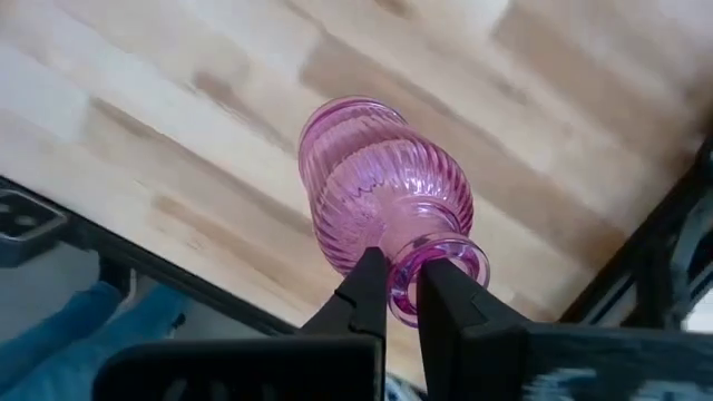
**Question:** Guess how far the spot at pixel x=500, y=114 is from the lens.
**Answer:** About 278 millimeters

**Question:** The spot at pixel x=55, y=304 is how far from the camera?
**Answer:** About 1216 millimeters

**Question:** the depth at the spot at pixel x=48, y=241?
**Answer:** About 261 millimeters

**Question:** Can you tell how far the spot at pixel x=348, y=166 is from the camera?
**Answer:** About 123 millimeters

**Question:** Checking: how far is the spot at pixel x=469, y=263 from my camera right now?
**Answer:** About 97 millimeters

**Question:** I want to know how far the spot at pixel x=603, y=28 is from the camera.
**Answer:** About 263 millimeters

**Question:** Where along the depth axis is the spot at pixel x=54, y=382, counting from the camera?
**Answer:** About 607 millimeters

